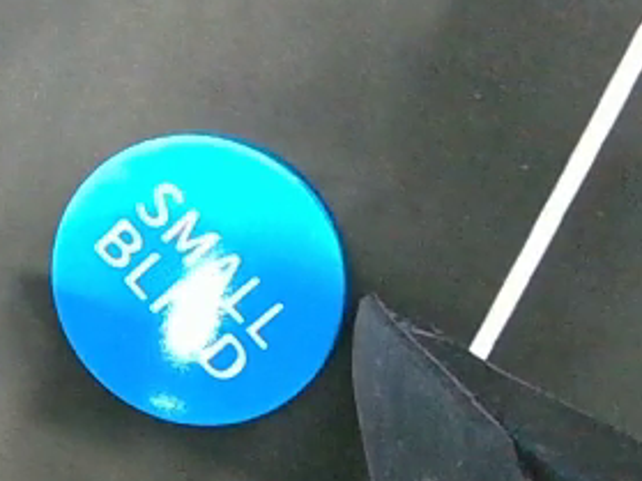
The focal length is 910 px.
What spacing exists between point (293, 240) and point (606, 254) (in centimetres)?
4.9

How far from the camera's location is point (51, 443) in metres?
0.165

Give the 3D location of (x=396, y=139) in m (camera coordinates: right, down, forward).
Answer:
(0.012, -0.016, 0.147)

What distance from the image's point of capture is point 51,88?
0.150 meters

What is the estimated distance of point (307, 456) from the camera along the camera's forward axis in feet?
0.528

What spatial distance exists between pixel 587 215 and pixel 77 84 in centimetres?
8.5

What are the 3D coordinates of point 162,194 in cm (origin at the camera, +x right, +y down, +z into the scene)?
(-2.5, -0.7, 14.3)

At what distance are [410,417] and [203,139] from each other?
5.5 centimetres

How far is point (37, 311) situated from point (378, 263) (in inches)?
2.41

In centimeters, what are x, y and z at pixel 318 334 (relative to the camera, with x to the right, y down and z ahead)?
(-0.1, 1.5, 14.7)

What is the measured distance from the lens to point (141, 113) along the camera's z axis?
0.492ft

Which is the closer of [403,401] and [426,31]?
[403,401]

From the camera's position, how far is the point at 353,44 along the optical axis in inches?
5.70

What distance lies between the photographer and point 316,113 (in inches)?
5.81

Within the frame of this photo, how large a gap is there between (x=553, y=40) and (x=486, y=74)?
1.1 cm

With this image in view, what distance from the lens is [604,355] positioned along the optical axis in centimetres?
15.3

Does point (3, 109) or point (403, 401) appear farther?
point (3, 109)

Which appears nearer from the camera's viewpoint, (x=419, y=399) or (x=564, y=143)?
(x=419, y=399)

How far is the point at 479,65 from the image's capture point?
144mm

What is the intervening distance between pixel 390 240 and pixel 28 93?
0.066m

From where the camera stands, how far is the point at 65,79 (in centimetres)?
15.0
